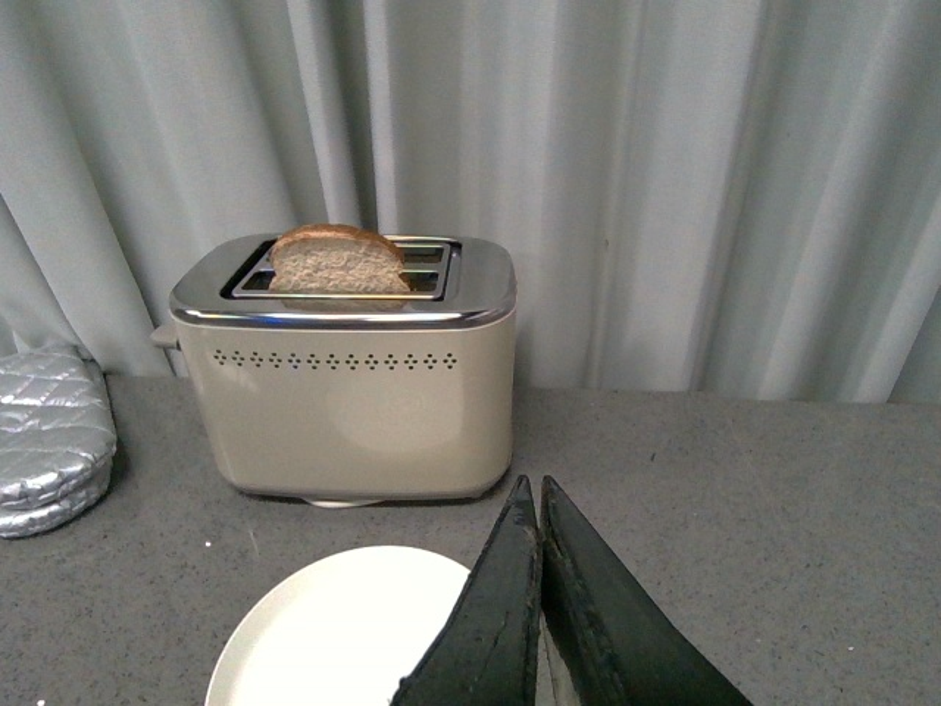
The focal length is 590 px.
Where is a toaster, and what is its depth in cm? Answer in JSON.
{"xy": [338, 397], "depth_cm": 42.2}
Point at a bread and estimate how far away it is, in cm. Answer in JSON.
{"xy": [321, 258], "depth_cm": 40.5}
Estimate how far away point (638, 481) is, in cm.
51.4
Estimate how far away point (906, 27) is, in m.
0.446
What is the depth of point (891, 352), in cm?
58.7
